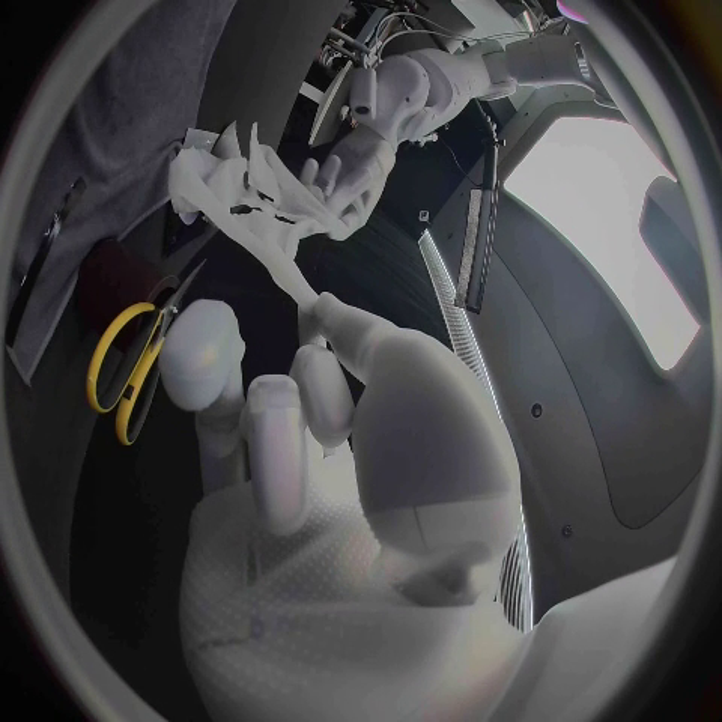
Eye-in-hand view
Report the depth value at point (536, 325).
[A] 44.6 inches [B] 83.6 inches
[A] 44.6 inches
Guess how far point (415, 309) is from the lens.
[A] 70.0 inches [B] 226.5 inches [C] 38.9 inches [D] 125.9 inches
[A] 70.0 inches
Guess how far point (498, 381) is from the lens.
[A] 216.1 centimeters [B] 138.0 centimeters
[B] 138.0 centimeters
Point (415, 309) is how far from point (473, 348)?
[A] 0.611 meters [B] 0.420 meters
[A] 0.611 meters
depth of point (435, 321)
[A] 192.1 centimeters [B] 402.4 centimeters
[A] 192.1 centimeters
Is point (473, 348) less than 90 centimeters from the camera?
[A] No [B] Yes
[A] No
